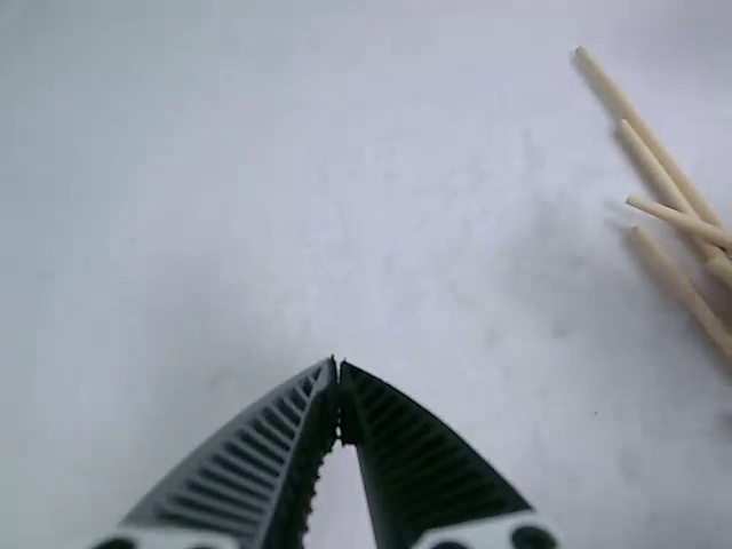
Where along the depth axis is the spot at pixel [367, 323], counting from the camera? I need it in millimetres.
The depth is 214 millimetres.
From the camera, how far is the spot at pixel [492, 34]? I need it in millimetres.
Approximately 264 millimetres.
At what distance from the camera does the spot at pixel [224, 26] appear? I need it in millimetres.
Close to 323 millimetres.
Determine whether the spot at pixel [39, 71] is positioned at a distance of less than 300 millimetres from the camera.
no
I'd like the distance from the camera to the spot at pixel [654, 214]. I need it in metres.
Maybe 0.202 metres.
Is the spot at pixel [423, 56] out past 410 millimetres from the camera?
no
